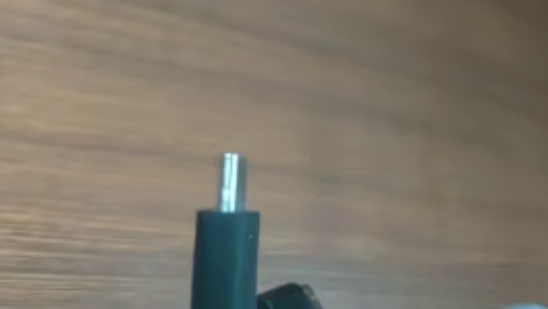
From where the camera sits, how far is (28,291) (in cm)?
30.6

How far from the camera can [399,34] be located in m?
0.550

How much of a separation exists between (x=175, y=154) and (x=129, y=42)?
0.242 feet

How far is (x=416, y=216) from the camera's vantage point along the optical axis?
0.476m

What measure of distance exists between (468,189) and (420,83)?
0.297 feet

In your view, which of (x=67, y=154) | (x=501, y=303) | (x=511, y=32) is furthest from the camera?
(x=511, y=32)

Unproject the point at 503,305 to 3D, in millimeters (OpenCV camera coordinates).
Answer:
(164, 109, 491)

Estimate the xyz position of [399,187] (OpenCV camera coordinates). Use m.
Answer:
(0.087, 0.024, 0.479)

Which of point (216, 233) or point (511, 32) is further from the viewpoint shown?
point (511, 32)

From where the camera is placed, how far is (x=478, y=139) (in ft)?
1.813

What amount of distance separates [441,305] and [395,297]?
0.135 feet

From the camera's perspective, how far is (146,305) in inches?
13.26

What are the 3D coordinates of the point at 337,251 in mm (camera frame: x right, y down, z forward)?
(39, 61, 423)

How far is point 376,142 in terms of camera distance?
48.5 cm

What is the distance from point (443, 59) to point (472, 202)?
0.127 meters

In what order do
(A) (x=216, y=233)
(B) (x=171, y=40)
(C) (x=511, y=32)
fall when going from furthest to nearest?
(C) (x=511, y=32), (B) (x=171, y=40), (A) (x=216, y=233)

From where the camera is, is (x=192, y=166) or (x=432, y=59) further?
(x=432, y=59)

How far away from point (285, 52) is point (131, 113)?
0.134 meters

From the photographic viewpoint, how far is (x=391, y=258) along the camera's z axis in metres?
0.447

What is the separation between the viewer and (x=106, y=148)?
0.360 metres

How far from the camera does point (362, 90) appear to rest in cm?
49.6

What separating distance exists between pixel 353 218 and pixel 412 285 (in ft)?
0.194
